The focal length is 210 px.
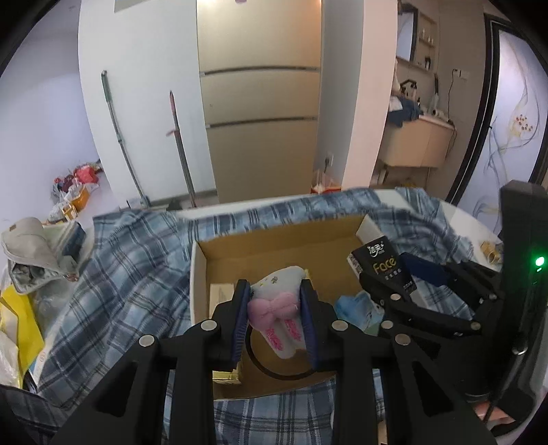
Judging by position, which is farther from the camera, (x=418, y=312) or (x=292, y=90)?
(x=292, y=90)

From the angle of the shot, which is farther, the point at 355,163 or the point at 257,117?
the point at 355,163

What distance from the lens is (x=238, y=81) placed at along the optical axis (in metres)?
0.685

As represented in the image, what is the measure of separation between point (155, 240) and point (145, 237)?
20 millimetres

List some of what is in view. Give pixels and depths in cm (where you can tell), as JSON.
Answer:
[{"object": "open cardboard box", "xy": [284, 243], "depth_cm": 28.0}, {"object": "grey hat", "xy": [31, 240]}, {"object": "grey plush toy", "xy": [279, 308], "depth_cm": 10.4}]

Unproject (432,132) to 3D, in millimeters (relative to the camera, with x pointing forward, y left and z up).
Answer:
(1053, -1120, 700)

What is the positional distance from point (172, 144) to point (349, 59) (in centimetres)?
124.8

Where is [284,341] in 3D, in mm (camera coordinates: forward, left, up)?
(109, -6, -63)

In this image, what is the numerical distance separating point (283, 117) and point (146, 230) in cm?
78.5

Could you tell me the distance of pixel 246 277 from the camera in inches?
9.93

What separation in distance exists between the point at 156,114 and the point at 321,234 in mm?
1373

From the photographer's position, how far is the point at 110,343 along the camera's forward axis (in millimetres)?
155

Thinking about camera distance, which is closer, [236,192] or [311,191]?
[236,192]

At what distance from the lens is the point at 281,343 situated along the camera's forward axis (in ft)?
0.357

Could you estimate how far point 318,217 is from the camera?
0.336 meters

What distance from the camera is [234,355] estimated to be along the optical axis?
0.066 meters

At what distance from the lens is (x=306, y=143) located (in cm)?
94.9

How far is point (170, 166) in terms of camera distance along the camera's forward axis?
135.6cm
